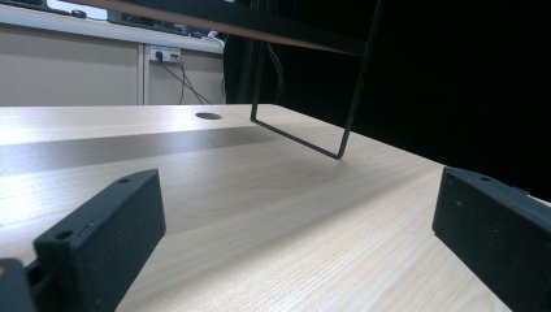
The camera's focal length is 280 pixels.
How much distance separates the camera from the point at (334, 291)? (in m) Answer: 0.179 m
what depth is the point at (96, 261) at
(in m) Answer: 0.060 m
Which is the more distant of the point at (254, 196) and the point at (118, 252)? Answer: the point at (254, 196)
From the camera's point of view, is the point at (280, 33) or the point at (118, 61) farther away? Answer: the point at (118, 61)
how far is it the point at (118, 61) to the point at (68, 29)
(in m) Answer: 0.253 m
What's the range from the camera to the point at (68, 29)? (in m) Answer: 1.280 m
